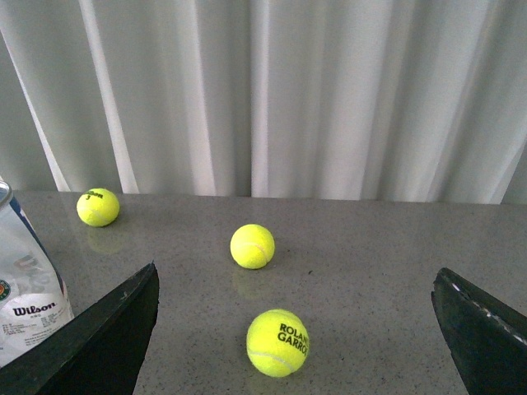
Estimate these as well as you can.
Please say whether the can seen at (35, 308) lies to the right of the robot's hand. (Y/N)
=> N
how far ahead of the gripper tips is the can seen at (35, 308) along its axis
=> 124 millimetres in the pointing direction.
